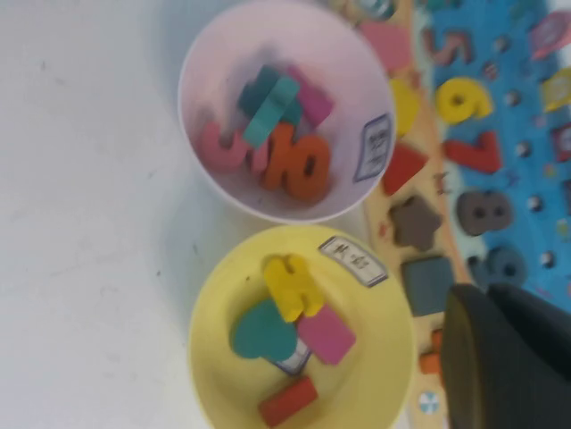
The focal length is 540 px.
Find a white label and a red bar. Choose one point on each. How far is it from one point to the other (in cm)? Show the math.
White label: at (352, 259), depth ≈ 30.0 cm
Red bar: at (287, 403), depth ≈ 29.4 cm
Offset across the image ≈ 8.6 cm
Depth offset = 30.0 − 29.4 = 0.6 cm
Straight-line distance = √(offset across the image² + depth offset²) = √(8.6² + 0.6²) = 8.6 cm
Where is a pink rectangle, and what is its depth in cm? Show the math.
Pixel: (327, 333)
Opposite edges: (310, 317), (344, 355)
Size in pixels = √((344 − 310)² + (355 − 317)²) = 51 px
Physical size ≈ 2.9 cm
Distance = focal length × physical size / size in pixels = 540 × 2.9 / 51 = 30.7 cm
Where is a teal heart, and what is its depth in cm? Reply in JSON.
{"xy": [260, 332], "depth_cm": 29.6}
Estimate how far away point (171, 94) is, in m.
0.319
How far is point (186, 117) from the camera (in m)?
0.283
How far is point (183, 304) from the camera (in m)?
0.297
